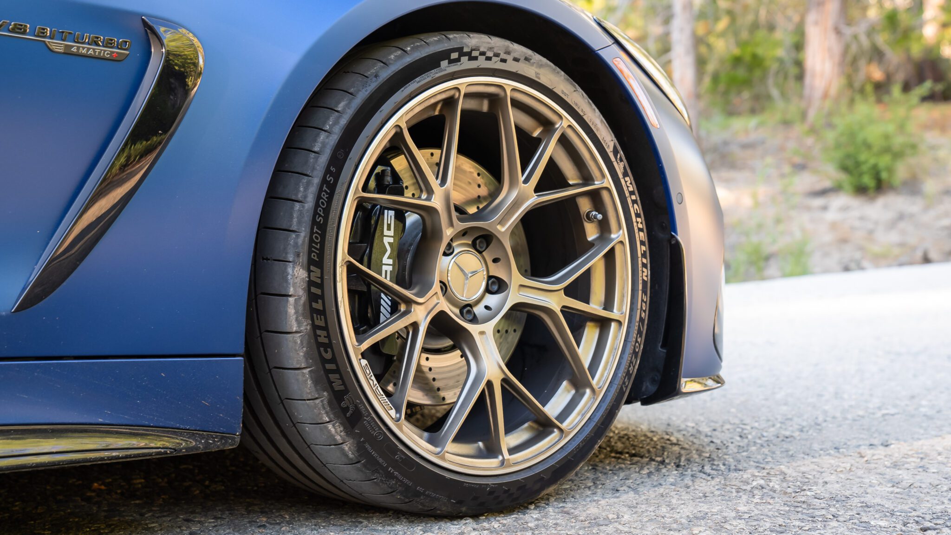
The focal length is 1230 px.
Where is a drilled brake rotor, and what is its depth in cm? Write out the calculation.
Location: (438, 347)
Opposite edges: (445, 404), (468, 158)
Apparent size = sqrt((468 - 445)^2 + (404 - 158)^2) = 247 px
Real size ≈ 42.1 cm
Distance from the camera = focal length * real size / apparent size = 1230 * 42.1 / 247 = 209.6 cm
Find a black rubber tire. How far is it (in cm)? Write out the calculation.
Location: (304, 311)
Opposite edges: (354, 498), (422, 37)
Apparent size = sqrt((422 - 354)^2 + (498 - 37)^2) = 466 px
Real size ≈ 64.8 cm
Distance from the camera = focal length * real size / apparent size = 1230 * 64.8 / 466 = 171.0 cm
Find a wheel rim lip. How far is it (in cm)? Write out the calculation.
Location: (348, 325)
Opposite edges: (448, 82), (499, 473)
Apparent size = sqrt((499 - 448)^2 + (473 - 82)^2) = 394 px
Real size ≈ 56.3 cm
Distance from the camera = focal length * real size / apparent size = 1230 * 56.3 / 394 = 175.8 cm
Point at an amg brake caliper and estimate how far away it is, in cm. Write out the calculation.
Location: (385, 251)
Opposite edges: (385, 352), (387, 167)
Apparent size = sqrt((387 - 385)^2 + (352 - 167)^2) = 185 px
Real size ≈ 29.0 cm
Distance from the camera = focal length * real size / apparent size = 1230 * 29.0 / 185 = 192.8 cm
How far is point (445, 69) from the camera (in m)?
1.822
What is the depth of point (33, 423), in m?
1.502
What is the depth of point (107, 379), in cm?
155.5
